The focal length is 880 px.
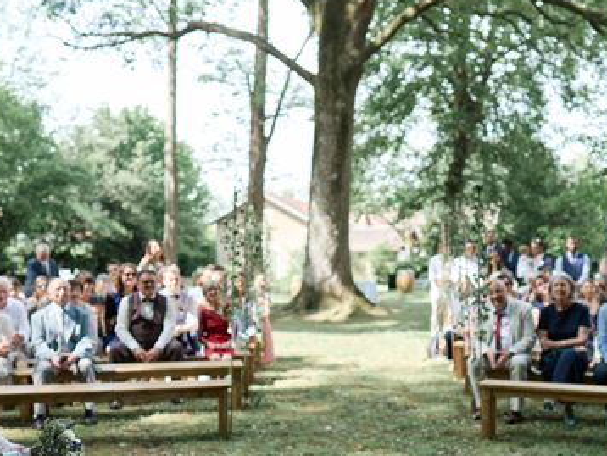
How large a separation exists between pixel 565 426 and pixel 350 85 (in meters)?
12.4

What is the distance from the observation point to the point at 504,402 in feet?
31.1

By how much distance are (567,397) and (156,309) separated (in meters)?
4.63

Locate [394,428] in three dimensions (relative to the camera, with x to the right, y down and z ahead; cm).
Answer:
(85, 187, 809)

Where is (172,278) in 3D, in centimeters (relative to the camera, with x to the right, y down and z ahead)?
(-152, 59, 1019)

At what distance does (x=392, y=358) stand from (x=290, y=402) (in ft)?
13.5

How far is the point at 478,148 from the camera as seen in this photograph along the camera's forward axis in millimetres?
28057

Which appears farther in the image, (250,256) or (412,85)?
(412,85)

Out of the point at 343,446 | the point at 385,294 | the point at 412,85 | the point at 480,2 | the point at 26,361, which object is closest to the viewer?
the point at 343,446

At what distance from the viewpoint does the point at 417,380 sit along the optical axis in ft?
36.2

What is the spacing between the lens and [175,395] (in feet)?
25.4

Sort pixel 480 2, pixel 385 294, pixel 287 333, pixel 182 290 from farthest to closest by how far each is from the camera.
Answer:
1. pixel 385 294
2. pixel 480 2
3. pixel 287 333
4. pixel 182 290

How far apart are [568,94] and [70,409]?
18.9 metres

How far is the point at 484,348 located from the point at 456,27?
621 inches

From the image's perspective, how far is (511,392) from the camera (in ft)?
24.7

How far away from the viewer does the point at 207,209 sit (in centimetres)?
5032

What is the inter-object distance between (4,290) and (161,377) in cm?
189

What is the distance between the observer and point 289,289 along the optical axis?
50296 millimetres

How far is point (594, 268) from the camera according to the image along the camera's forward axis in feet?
83.2

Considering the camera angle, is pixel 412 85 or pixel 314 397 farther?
pixel 412 85

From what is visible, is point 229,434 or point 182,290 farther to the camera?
point 182,290

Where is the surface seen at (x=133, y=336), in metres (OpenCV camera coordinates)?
(-1.89, 1.21, 9.75)

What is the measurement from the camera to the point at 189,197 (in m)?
48.4
